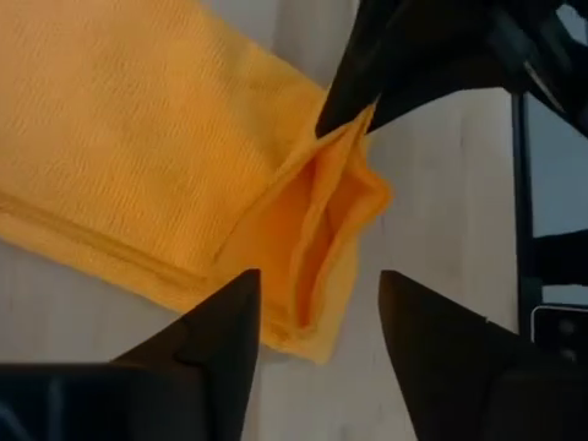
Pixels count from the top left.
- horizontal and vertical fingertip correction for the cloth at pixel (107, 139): 8.6cm to the left, 3.3cm up
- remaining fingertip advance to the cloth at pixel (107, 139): 6.9cm
